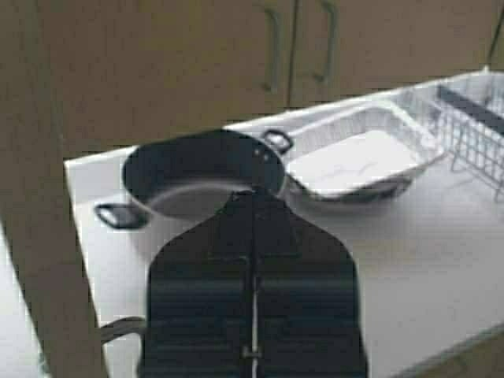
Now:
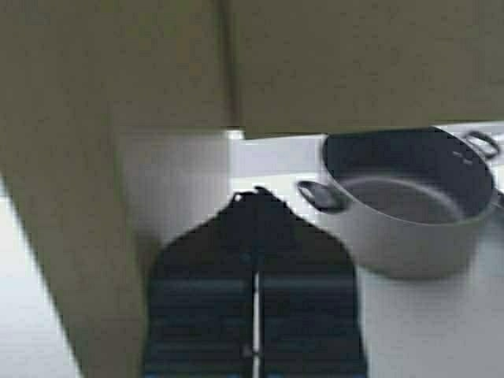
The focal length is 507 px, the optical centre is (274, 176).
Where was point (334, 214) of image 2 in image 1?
[138, 229]
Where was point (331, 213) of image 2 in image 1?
[134, 228]
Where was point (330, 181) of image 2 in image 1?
[129, 199]
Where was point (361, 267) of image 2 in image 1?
hidden
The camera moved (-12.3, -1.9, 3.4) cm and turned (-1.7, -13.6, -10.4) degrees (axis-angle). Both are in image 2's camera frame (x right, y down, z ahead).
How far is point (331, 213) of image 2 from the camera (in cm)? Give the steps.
In image 1: (134, 228)
Lens distortion: small
Corrected for the turn = (134, 228) rotated by (1.7, 13.6, 10.4) degrees = (252, 197)
Shift in x = 252 - 331 = -79 px
Pixels from centre = 252 - 274 = -22 px
Depth = (focal length * move right - pixels from centre * move ahead) / shift = (507 * (-12.3) - (-22) * 3.4) / (-79) = (-6236.1 - (-74.8)) / (-79) = -6161.3 / (-79) = 78.0 cm
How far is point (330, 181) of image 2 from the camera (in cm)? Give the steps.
In image 1: (129, 199)
Lens distortion: small
Corrected for the turn = (129, 199) rotated by (1.7, 13.6, 10.4) degrees = (252, 169)
Shift in x = 252 - 330 = -78 px
Pixels from centre = 252 - 274 = -22 px
Depth = (focal length * move right - pixels from centre * move ahead) / shift = (507 * (-12.3) - (-22) * 3.4) / (-78) = (-6236.1 - (-74.8)) / (-78) = -6161.3 / (-78) = 79.0 cm
